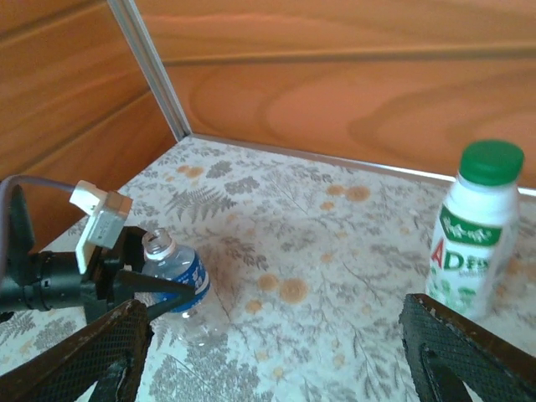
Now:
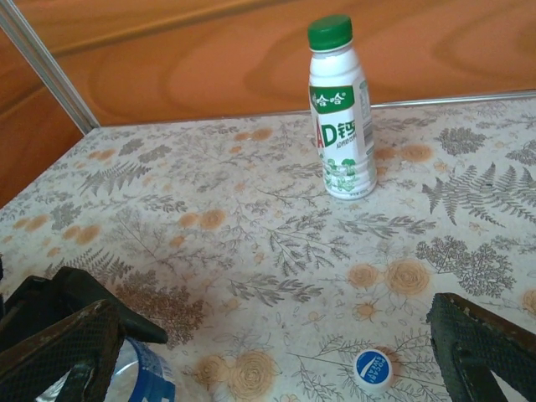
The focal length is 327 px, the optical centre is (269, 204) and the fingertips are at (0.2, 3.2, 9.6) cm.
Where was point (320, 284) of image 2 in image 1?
out of view
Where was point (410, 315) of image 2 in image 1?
out of view
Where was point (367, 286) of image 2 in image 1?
out of view
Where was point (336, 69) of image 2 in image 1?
[486, 207]
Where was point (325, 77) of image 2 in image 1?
[469, 210]
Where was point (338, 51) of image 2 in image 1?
[495, 189]
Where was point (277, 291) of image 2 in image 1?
out of view
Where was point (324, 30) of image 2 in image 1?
[485, 167]
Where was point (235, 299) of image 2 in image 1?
out of view
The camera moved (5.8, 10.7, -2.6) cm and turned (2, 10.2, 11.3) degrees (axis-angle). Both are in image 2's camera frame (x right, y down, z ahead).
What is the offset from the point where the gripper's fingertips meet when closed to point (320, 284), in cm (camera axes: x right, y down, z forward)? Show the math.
In image 1: out of view, so can't triangulate
Depth by eye ≈ 33.5 cm
Right of the camera = (x - centre x) · depth / focal length = (320 - 269) · 33.5 / 327 = 5.2 cm
Down from the camera = (y - centre y) · depth / focal length = (284 - 204) · 33.5 / 327 = 8.2 cm
From the fingertips = (right, down, depth) - fingertips = (5.2, 8.2, 33.5) - (0.2, 3.2, 9.6) = (5.0, 5.0, 23.9) cm
Between the fingers? no
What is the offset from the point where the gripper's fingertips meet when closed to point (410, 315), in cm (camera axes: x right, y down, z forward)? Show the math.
In image 1: out of view, so can't triangulate
Depth by eye ≈ 28.8 cm
Right of the camera ≈ 12.6 cm
Down from the camera ≈ 9.9 cm
From the fingertips = (right, down, depth) - fingertips = (12.6, 9.9, 28.8) - (0.2, 3.2, 9.6) = (12.4, 6.7, 19.2) cm
Between the fingers? no
